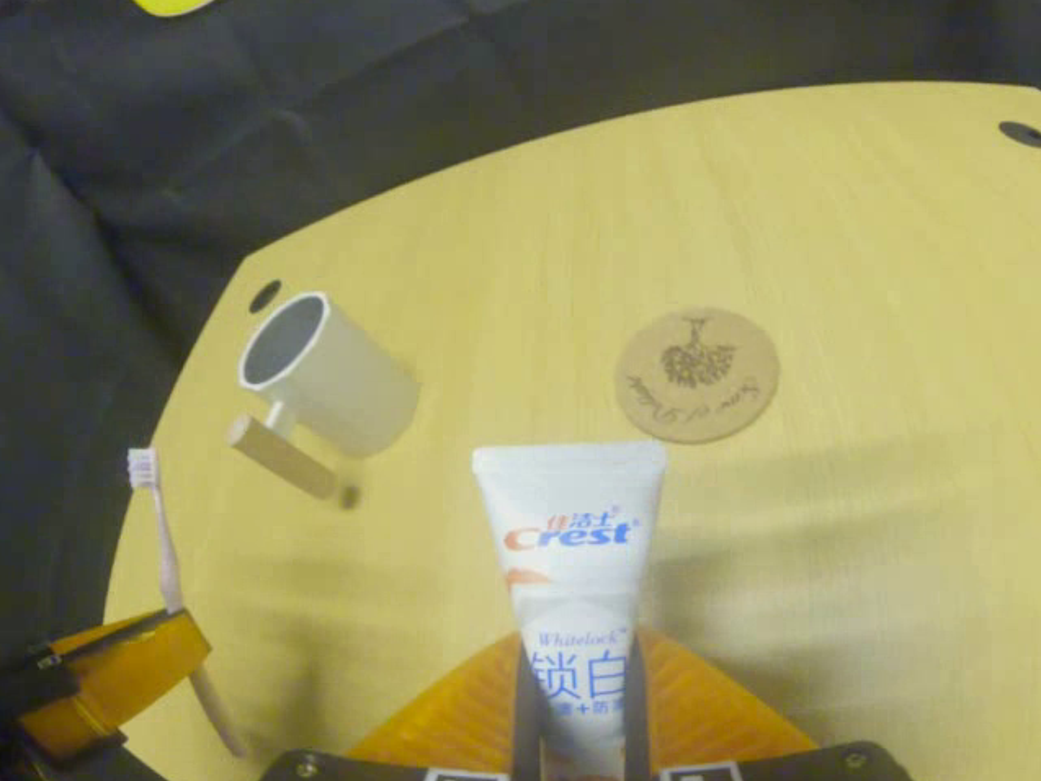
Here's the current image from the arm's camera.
To fit around the cork coaster, the fingers should spread four inches.
Of the two, the cup and the white toothpaste tube, the one nearest the camera is the white toothpaste tube.
The estimated depth of the cork coaster from the camera is twelve inches.
